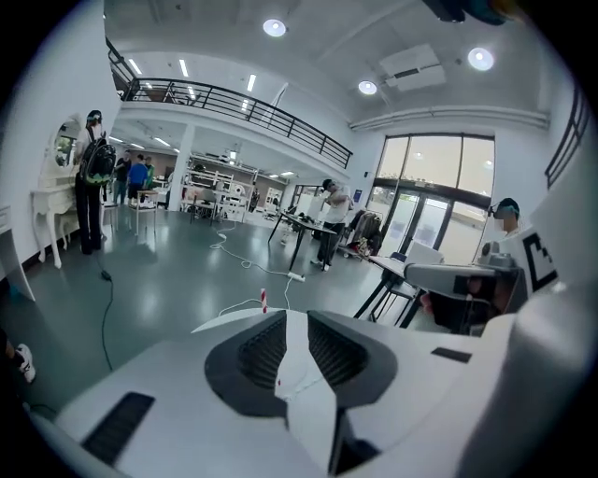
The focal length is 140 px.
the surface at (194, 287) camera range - 118.3 centimeters.
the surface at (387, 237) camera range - 380.9 centimeters.
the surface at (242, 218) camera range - 449.4 centimeters.
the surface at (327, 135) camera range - 411.9 centimeters.
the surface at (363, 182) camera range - 433.6 centimeters.
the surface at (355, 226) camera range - 423.7 centimeters.
